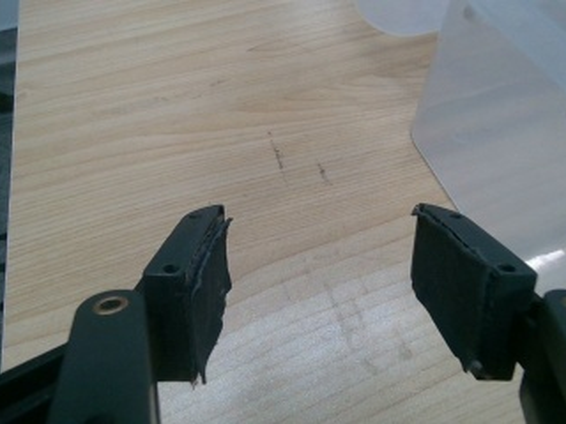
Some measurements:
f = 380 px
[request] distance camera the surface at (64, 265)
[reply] As far as I can tell, the surface at (64, 265) is 18.7 cm from the camera.
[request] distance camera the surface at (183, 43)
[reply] As far as I can tell, the surface at (183, 43) is 27.5 cm from the camera.
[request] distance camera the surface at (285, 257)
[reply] As far as I can tell, the surface at (285, 257) is 18.7 cm from the camera.
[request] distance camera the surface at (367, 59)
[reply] As far as I can tell, the surface at (367, 59) is 26.1 cm from the camera.
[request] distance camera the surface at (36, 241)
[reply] As far as I can tell, the surface at (36, 241) is 19.4 cm from the camera.
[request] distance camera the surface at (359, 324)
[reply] As far as I can tell, the surface at (359, 324) is 17.0 cm from the camera.
